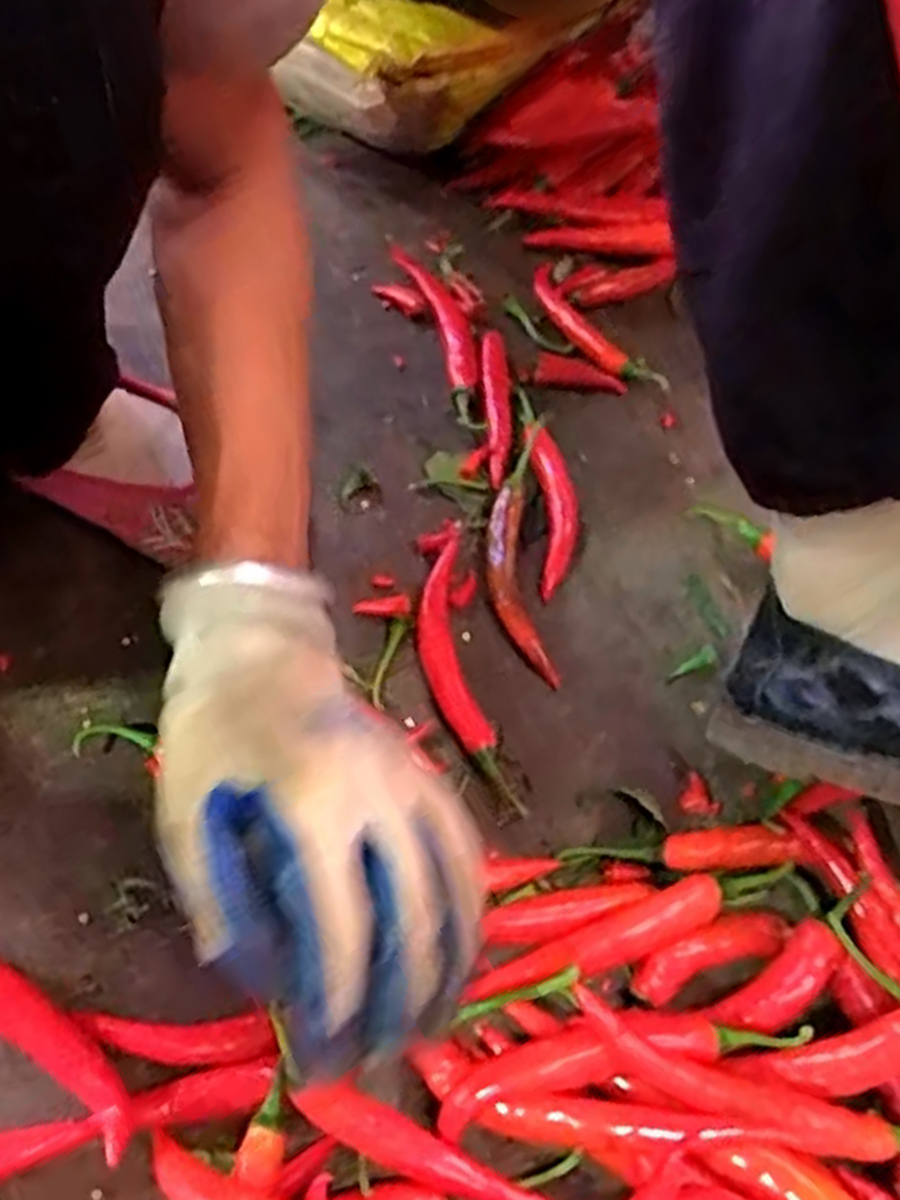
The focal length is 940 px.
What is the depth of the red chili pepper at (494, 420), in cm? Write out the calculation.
Endpoints: (492, 330), (498, 489)
Real size: about 9.5 cm
Size in the image = sqrt((498 - 492)^2 + (489 - 330)^2) = 159 px
Distance from the camera = focal length * real size / size in the image = 940 * 9.5 / 159 = 56.2 cm
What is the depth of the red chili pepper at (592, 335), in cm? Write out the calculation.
Endpoints: (538, 267), (664, 389)
Real size: about 11.2 cm
Size in the image = sqrt((664 - 538)^2 + (389 - 267)^2) = 175 px
Distance from the camera = focal length * real size / size in the image = 940 * 11.2 / 175 = 60.2 cm
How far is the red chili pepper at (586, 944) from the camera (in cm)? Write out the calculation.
Endpoints: (467, 1001), (719, 882)
Real size: about 11.6 cm
Size in the image = sqrt((719 - 467)^2 + (1001 - 882)^2) = 279 px
Distance from the camera = focal length * real size / size in the image = 940 * 11.6 / 279 = 39.1 cm
